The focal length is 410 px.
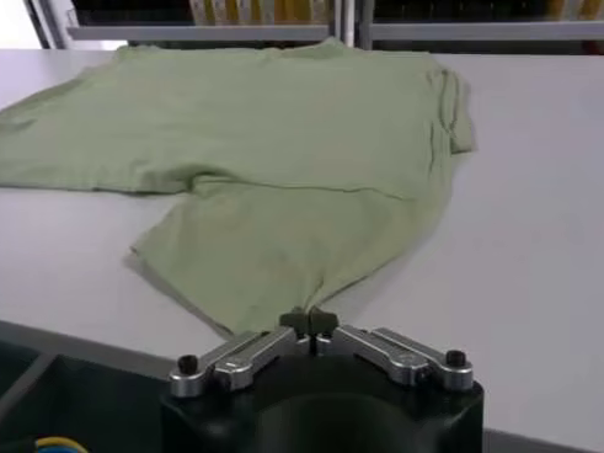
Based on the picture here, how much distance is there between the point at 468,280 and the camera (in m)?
0.264

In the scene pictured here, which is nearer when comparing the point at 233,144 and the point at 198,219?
the point at 198,219

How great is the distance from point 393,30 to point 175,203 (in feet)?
3.073

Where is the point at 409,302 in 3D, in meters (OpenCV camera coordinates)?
(0.066, 0.047, 0.252)

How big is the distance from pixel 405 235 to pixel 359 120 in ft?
0.662

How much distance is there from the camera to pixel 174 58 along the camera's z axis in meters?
0.688

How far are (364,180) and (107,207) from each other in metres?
0.224

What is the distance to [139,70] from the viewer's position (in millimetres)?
648

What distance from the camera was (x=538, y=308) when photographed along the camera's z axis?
243 millimetres

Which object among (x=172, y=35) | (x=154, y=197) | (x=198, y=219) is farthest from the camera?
(x=172, y=35)

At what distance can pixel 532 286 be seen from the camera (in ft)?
0.842

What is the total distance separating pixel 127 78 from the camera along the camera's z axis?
0.625m

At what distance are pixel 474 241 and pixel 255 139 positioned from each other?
0.797 feet

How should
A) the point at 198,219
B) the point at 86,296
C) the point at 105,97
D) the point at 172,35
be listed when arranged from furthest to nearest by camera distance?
the point at 172,35
the point at 105,97
the point at 198,219
the point at 86,296

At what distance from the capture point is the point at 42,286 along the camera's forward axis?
27.8 centimetres

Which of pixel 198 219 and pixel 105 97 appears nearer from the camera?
pixel 198 219

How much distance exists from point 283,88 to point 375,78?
0.412 feet

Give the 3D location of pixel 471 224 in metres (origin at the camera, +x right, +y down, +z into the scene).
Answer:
(0.128, -0.001, 0.307)

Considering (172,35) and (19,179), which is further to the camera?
(172,35)

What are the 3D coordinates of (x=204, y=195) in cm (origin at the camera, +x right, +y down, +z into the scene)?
(-8.2, -2.6, 34.5)

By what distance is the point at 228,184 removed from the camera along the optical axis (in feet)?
1.171

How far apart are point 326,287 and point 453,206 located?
13.8 cm

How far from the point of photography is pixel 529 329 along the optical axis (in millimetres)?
232
